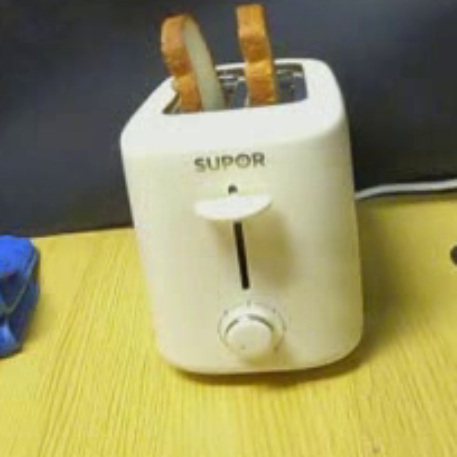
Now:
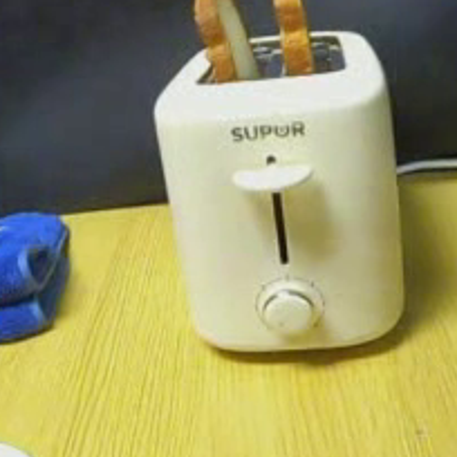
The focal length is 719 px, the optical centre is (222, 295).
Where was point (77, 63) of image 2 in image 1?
[49, 86]
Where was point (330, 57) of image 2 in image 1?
[293, 85]
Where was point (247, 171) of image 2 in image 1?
[209, 201]
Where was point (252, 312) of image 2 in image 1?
[214, 336]
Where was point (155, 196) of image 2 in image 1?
[122, 221]
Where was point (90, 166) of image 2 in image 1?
[60, 189]
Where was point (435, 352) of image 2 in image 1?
[395, 374]
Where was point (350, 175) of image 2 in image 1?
[310, 204]
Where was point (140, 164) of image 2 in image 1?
[108, 189]
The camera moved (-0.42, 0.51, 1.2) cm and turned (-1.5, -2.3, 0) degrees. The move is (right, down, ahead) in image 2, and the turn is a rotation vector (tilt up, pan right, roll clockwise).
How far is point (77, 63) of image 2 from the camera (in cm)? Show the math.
In image 1: (49, 86)
Lens distortion: too large to triangulate
Depth by eye ≈ 59.9 cm
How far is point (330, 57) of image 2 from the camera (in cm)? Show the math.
In image 1: (293, 85)
Lens distortion: too large to triangulate
Depth by eye ≈ 46.3 cm
